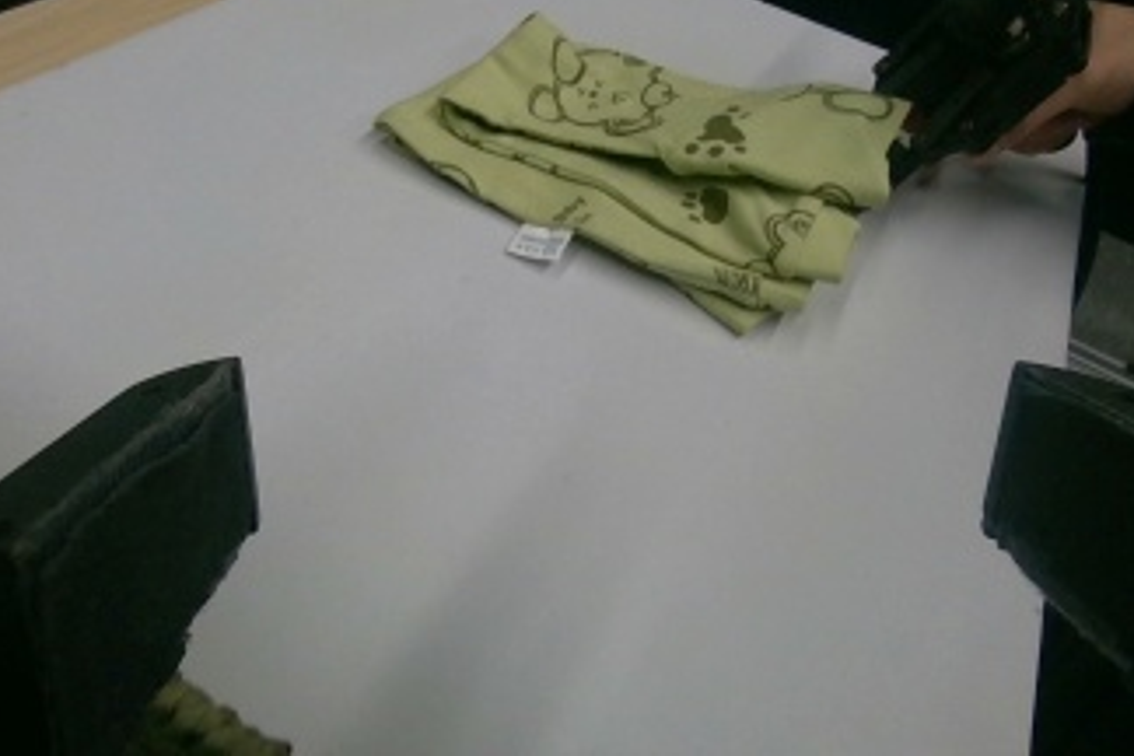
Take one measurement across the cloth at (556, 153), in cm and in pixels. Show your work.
Real size ≈ 23.4 cm
Edges: (384, 114), (854, 223)
Size in pixels = √((854 - 384)² + (223 - 114)²) = 482 px
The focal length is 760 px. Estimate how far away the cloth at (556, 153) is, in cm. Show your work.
Depth = focal length · real size / size in pixels = 760 · 23.4 / 482 = 36.9 cm
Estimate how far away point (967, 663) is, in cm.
25.6
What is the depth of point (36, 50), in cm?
42.4
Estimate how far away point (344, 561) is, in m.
0.243
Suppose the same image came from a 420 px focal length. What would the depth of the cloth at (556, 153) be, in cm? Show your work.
Depth = focal length · real size / size in pixels = 420 · 23.4 / 482 = 20.4 cm
